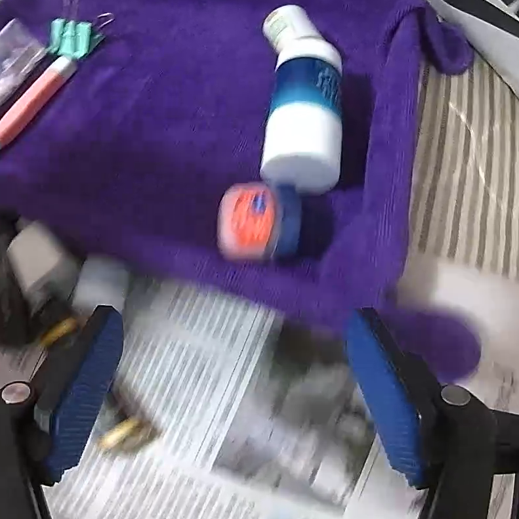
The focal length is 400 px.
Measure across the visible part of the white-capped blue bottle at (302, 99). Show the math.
Physical size ≈ 3.3 cm
Edge pixels: (271, 99), (340, 100)
Size in pixels = √((340 - 271)² + (100 - 99)²) = 69 px
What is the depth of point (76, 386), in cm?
7.9
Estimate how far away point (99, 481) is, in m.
0.145
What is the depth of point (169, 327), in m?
0.177
